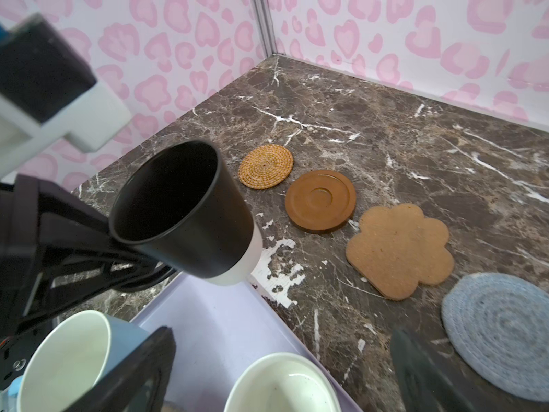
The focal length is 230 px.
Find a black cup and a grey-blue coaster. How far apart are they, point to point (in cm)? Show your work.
Black cup: pixel (185, 203), depth ~ 22.1 cm
Grey-blue coaster: pixel (514, 333), depth ~ 22.1 cm
Offset across the image ~ 33.6 cm
Depth offset = 22.1 - 22.1 = 0.0 cm
Total distance = sqrt(offset across the image**2 + depth offset**2) = sqrt(33.6**2 + 0.0**2) = 33.6 cm
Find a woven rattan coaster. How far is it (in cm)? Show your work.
Position in the image: (265, 168)
Edge pixels: (238, 175), (293, 158)
Span in the image = sqrt((293 - 238)**2 + (175 - 158)**2) = 58 px
Actual span ~ 10.5 cm
Distance = focal length * actual span / span in the image = 230 * 10.5 / 58 = 41.6 cm
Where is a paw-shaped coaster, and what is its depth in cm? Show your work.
Position in the image: (398, 253)
Edge pixels: (370, 281), (431, 218)
Span in the image = sqrt((431 - 370)**2 + (281 - 218)**2) = 88 px
Actual span ~ 11.5 cm
Distance = focal length * actual span / span in the image = 230 * 11.5 / 88 = 30.1 cm
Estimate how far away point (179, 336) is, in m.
0.295
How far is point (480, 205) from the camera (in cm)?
30.4
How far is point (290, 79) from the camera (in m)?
0.602
